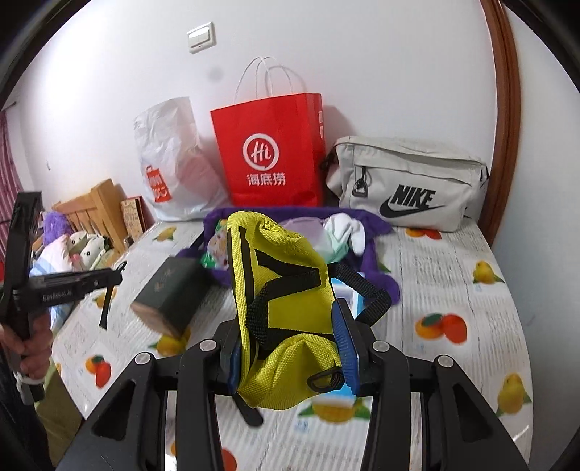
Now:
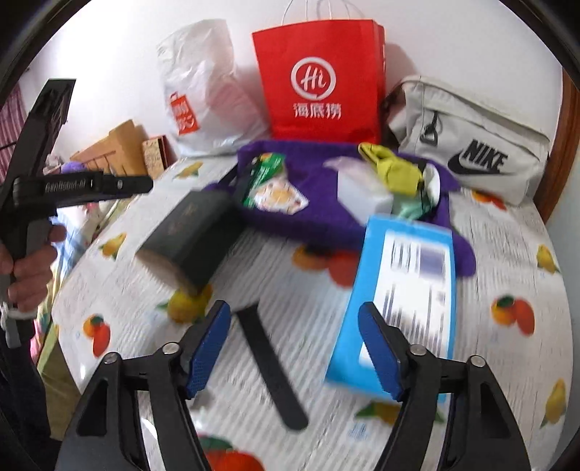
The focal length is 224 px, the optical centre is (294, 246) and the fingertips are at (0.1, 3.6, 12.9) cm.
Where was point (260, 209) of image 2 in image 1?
[223, 269]
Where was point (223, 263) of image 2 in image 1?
[197, 311]
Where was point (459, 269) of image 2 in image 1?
[382, 299]
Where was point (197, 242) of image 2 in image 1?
[176, 297]
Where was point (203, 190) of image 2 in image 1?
[178, 256]
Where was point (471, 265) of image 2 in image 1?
[394, 294]
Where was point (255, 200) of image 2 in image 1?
[218, 262]
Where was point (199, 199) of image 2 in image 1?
[175, 263]
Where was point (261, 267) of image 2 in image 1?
[225, 313]
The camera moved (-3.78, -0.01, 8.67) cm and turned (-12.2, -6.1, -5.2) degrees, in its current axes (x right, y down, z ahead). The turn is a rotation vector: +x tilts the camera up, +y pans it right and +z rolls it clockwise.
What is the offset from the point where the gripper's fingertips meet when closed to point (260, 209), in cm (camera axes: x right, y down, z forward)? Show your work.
Match in image 1: (223, 269)
Lens distortion: too large to triangulate
Depth by eye ≈ 26.5 cm
Right of the camera = (x − centre x) × depth ÷ focal length = (260 − 294) × 26.5 ÷ 224 = -4.0 cm
Down from the camera = (y − centre y) × depth ÷ focal length = (209 − 246) × 26.5 ÷ 224 = -4.4 cm
From the fingertips = (right, down, depth) − fingertips = (-4.0, -4.4, 26.5) − (0.1, 3.6, 12.9) = (-4.1, -8.0, 13.6) cm
Would the fingertips close on that exact spot? no
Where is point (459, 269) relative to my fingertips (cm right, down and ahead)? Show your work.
Match in image 1: (382, 299)
Lens distortion: too large to triangulate
Depth by eye ≈ 20.8 cm
Right of the camera ≈ 19.2 cm
Down from the camera ≈ 2.6 cm
From the fingertips = (right, down, depth) − fingertips = (19.2, 2.6, 20.8) − (0.1, 3.6, 12.9) = (19.1, -1.0, 7.9) cm
Would the fingertips close on that exact spot? no
